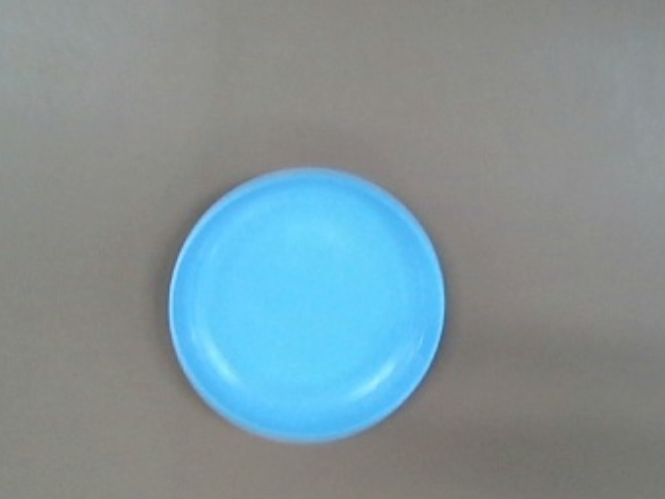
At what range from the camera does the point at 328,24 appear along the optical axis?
0.54 metres

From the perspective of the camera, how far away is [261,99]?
0.55 metres

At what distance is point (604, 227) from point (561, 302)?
65mm

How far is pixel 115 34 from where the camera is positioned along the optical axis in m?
0.54

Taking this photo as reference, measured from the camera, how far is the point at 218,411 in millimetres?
571

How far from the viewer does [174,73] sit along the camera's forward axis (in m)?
0.54

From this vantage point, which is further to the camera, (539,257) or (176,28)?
(539,257)

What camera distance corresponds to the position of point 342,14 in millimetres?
544

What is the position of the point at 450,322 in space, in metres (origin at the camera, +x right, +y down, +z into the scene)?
(0.090, 0.056, 0.576)

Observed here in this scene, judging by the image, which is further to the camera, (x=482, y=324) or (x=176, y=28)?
(x=482, y=324)

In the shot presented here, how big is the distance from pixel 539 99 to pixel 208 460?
36.6cm

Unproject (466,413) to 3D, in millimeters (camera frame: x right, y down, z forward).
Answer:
(104, 127, 586)

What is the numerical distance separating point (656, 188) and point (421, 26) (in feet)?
0.70

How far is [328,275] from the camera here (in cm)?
55.9

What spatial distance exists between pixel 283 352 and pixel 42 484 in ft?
0.69

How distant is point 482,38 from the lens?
0.55m

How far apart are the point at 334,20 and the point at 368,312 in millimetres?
209

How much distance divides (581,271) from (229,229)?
26.5 cm

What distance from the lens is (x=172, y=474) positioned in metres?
0.58

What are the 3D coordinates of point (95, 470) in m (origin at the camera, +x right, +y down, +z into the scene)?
(-0.180, 0.168, 0.573)
